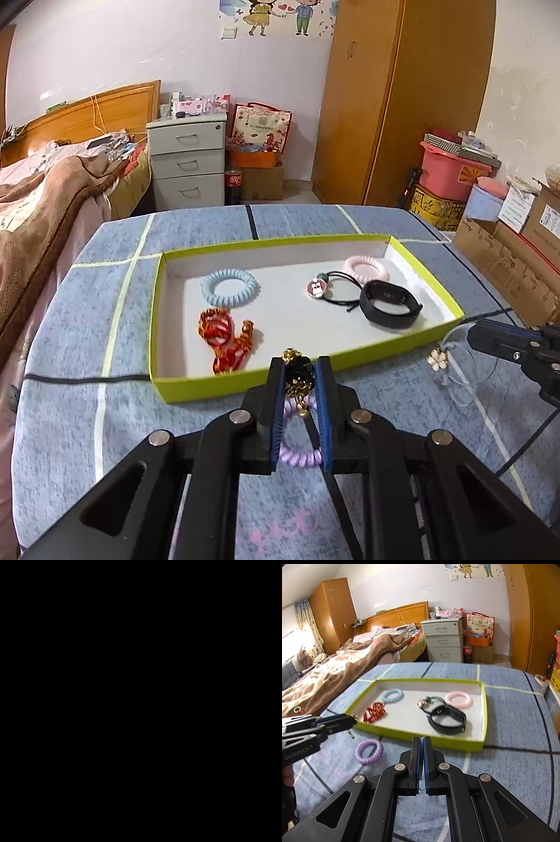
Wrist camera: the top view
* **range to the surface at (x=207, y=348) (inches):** 8.1
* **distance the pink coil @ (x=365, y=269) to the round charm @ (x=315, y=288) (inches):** 3.3
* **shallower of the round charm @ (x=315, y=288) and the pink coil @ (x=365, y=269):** round charm
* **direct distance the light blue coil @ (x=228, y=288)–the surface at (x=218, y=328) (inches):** 2.4
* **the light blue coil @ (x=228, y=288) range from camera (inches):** 10.3
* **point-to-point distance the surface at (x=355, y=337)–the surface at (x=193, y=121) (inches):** 48.8
